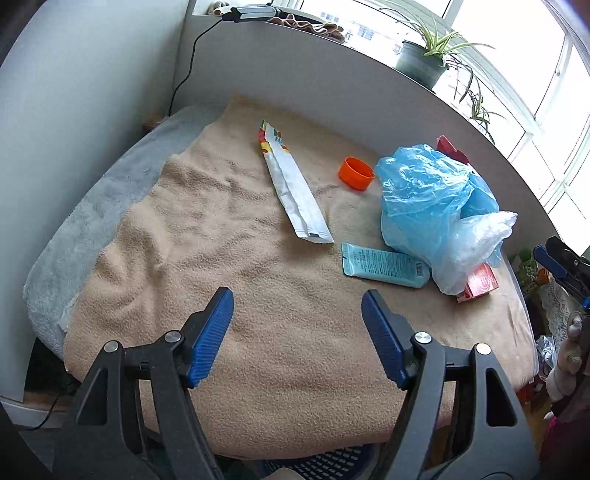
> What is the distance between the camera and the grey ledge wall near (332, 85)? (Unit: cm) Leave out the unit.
32.1
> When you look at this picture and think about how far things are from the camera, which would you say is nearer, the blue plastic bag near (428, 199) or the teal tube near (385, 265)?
blue plastic bag
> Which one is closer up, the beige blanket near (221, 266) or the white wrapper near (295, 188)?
beige blanket
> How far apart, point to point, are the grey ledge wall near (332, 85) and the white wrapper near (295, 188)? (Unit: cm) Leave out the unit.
22.8
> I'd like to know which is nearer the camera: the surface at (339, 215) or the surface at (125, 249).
surface at (125, 249)
